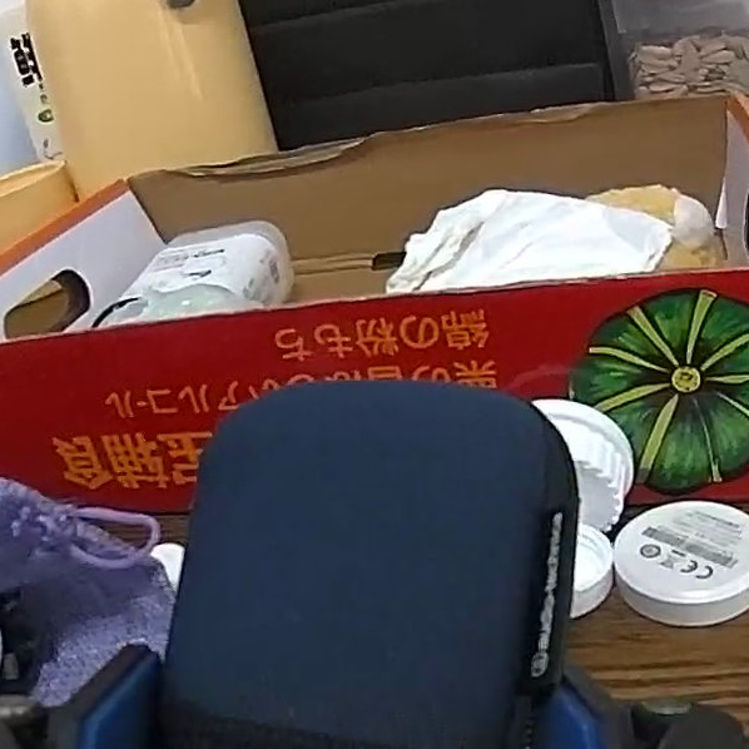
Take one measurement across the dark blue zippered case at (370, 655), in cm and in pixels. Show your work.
Actual size ≈ 5.3 cm
Edges: (172, 631), (556, 678)
Apparent size = sqrt((556 - 172)^2 + (678 - 631)^2) = 387 px
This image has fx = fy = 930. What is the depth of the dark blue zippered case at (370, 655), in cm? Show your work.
Distance from the camera = focal length * actual size / apparent size = 930 * 5.3 / 387 = 12.7 cm
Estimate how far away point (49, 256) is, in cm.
43.2
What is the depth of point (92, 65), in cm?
53.4
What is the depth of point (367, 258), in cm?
48.3
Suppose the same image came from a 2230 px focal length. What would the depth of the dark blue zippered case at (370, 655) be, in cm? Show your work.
Distance from the camera = focal length * actual size / apparent size = 2230 * 5.3 / 387 = 30.5 cm
